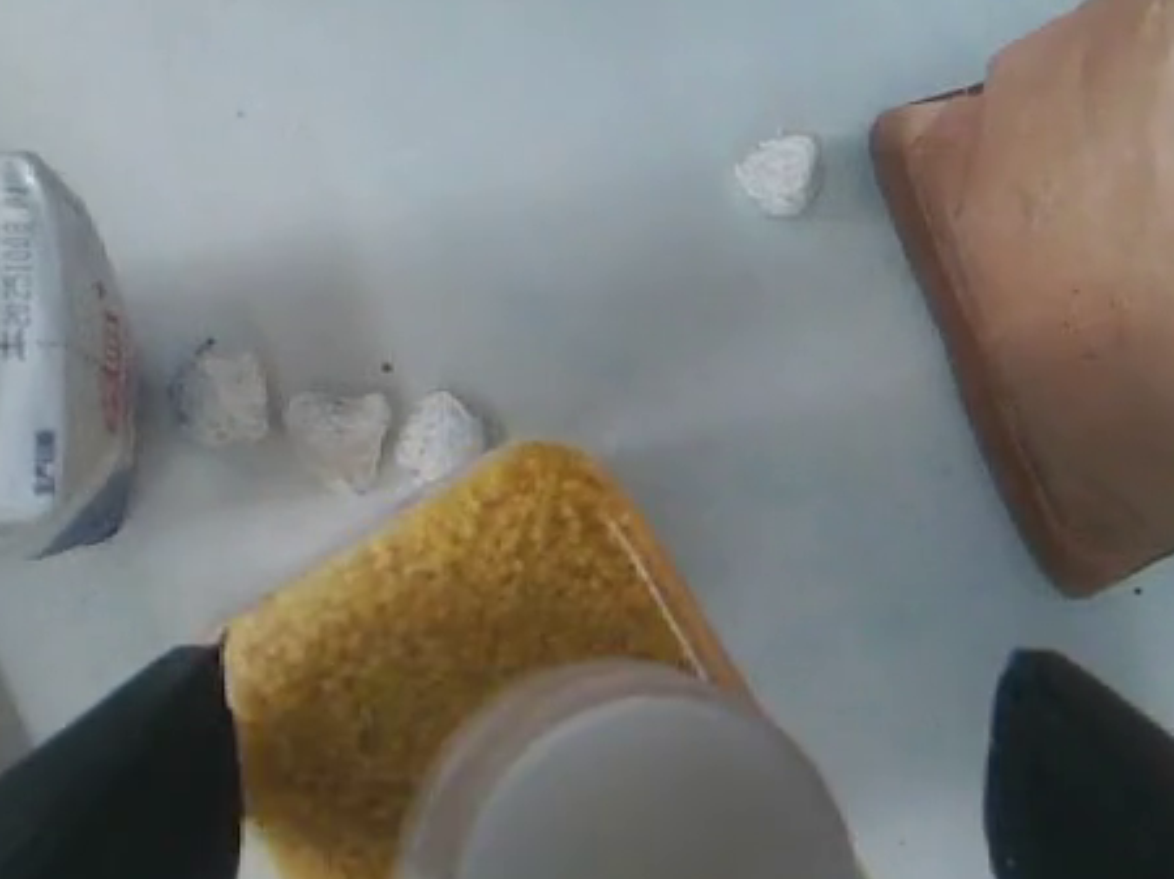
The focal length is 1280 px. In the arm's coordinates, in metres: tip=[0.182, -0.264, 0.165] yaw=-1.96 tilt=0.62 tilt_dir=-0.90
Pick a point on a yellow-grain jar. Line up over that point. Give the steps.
Yellow-grain jar: pixel (556, 614)
Where the gripper would land: (621, 741)
Offset right in the picture ≈ -0.004 m
Offset up in the picture ≈ 0.011 m
Picture right, in the arm's axes = (cos(yaw), sin(yaw)) = (cos(-1.96), sin(-1.96)) = (-0.379, -0.925)
Picture up, in the arm's axes = (-sin(yaw), cos(yaw)) = (0.925, -0.379)
Move = offset right × picture right + offset up × picture up = -0.004 × (-0.379, -0.925) + 0.011 × (0.925, -0.379) = (0.012, 0.000) m
New position = tip + move = (0.182, -0.264) + (0.012, 0.000) = (0.194, -0.264) m
Length of the move = √(0.012² + 0.000²) = 0.012 m
Lined up before moving (within 0.02 m)? 0.012 < 0.02, so yes
